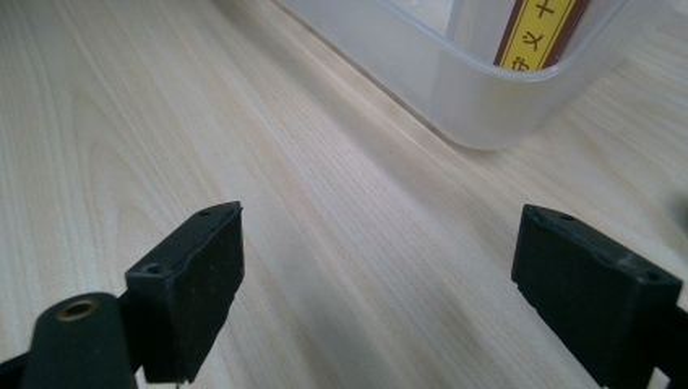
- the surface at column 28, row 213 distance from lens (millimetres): 148
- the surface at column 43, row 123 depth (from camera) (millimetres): 173
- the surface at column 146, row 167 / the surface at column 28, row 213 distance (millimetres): 50
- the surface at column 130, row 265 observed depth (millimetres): 135
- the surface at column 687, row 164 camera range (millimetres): 151
